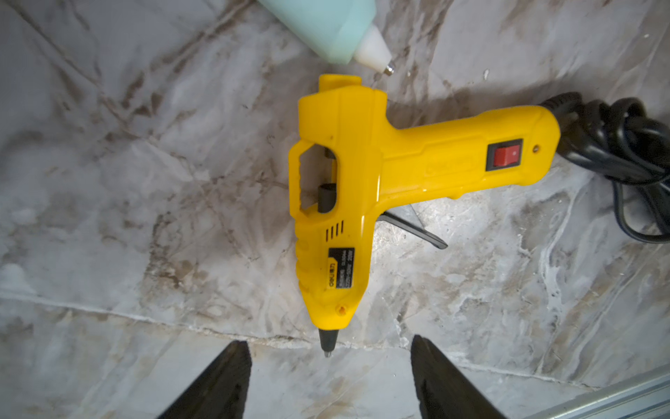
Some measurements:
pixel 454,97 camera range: 4.4 in.
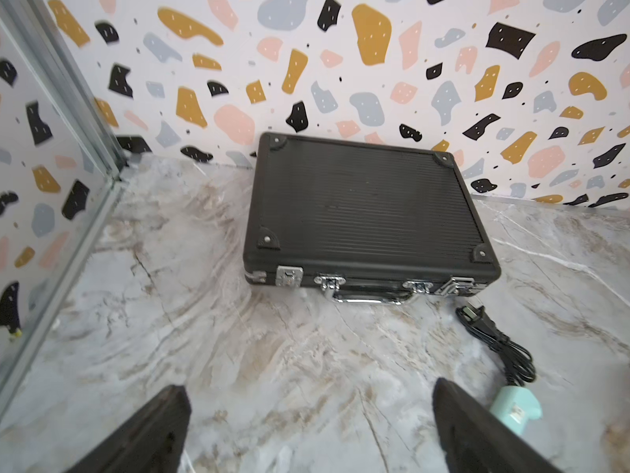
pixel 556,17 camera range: 11.7 in.
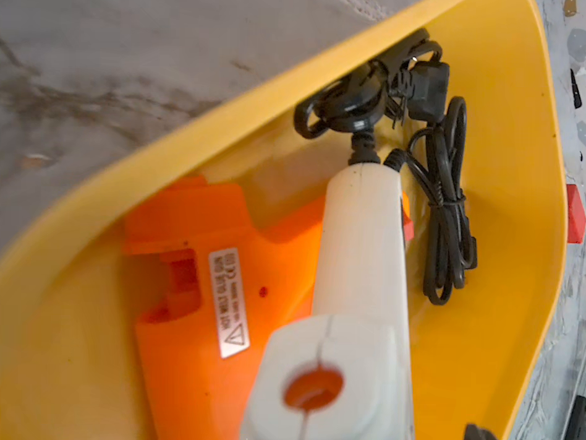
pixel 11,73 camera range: 4.5 in.
